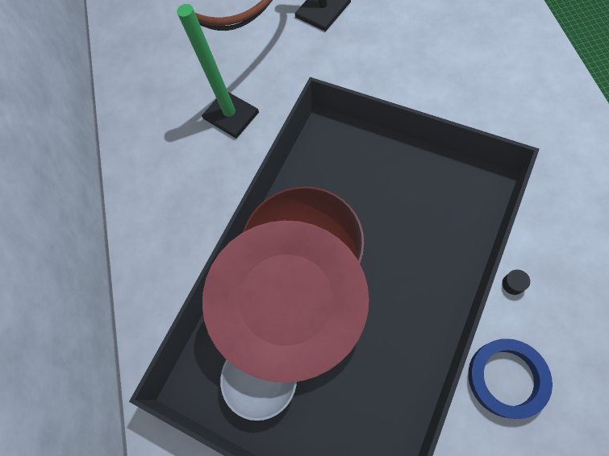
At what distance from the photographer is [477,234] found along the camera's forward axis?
2.423 feet

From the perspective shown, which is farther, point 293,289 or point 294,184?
point 294,184

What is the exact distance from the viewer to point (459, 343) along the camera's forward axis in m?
0.668

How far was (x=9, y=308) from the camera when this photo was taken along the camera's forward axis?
0.569m

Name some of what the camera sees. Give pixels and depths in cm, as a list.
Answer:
- cap [515, 282]: 68.1 cm
- plate [285, 301]: 64.4 cm

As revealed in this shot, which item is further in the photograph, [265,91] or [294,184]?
[265,91]

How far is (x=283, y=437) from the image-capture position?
0.658 metres

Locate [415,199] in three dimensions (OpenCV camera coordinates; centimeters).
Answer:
(19.0, -4.9, 77.3)

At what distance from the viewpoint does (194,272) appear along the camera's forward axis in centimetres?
77.2

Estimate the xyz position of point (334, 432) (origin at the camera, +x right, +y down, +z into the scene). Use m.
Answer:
(0.043, 0.299, 0.653)

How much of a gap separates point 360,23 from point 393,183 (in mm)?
375

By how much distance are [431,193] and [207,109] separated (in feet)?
1.483

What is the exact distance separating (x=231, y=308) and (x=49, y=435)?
0.911 ft

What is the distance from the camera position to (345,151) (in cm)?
82.4

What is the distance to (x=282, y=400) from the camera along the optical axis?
663 mm

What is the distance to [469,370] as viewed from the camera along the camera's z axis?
0.662m

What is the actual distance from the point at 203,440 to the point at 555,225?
2.072 feet
